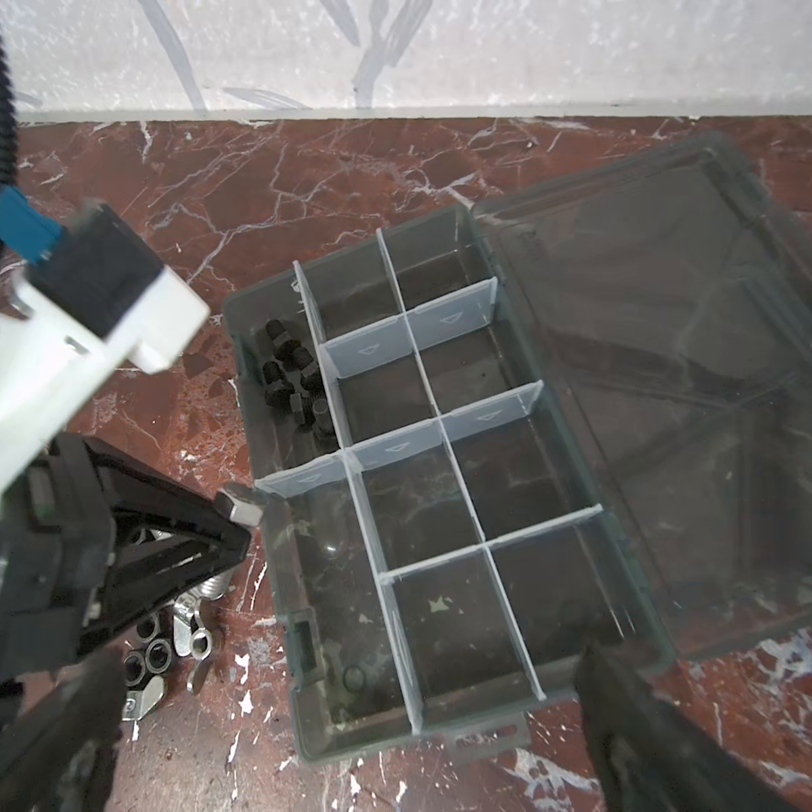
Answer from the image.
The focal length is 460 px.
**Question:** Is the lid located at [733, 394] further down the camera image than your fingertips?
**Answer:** no

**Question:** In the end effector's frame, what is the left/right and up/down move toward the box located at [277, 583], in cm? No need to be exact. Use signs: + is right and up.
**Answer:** -4, -13

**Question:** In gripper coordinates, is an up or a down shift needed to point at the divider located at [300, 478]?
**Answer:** down

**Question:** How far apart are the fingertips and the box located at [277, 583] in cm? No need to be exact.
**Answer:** 20

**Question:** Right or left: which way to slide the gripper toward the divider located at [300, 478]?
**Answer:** left

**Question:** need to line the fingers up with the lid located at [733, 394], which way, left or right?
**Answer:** right

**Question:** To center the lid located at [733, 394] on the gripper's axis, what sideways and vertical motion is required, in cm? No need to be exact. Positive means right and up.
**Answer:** 26, -4

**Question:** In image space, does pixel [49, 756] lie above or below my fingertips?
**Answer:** below

